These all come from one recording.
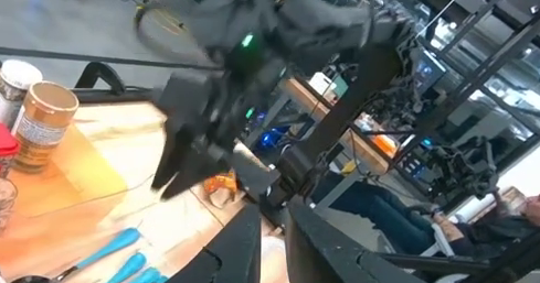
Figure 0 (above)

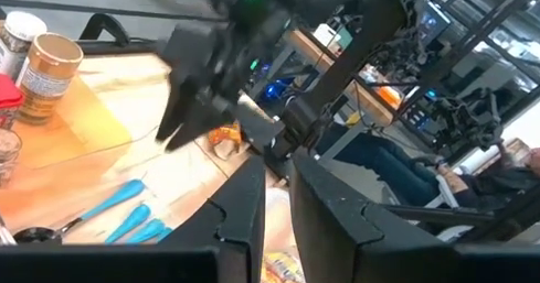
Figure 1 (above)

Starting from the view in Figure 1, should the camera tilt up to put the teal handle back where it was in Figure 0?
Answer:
yes
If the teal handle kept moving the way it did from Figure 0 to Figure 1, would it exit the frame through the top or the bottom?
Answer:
the top
